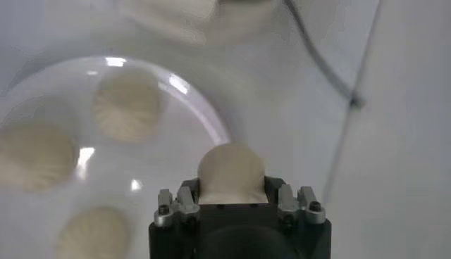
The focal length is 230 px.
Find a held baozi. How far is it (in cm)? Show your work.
Location: (230, 172)
Edges: (197, 175), (264, 172)
Apparent span = sqrt((264 - 197)**2 + (175 - 172)**2) = 67 px
Physical span ~ 6.6 cm
Depth = focal length * physical span / apparent span = 230 * 6.6 / 67 = 22.7 cm
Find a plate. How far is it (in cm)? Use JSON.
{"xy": [201, 115], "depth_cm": 32.5}
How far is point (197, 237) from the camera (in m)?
0.134
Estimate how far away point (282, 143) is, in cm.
37.7
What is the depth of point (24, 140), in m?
0.250
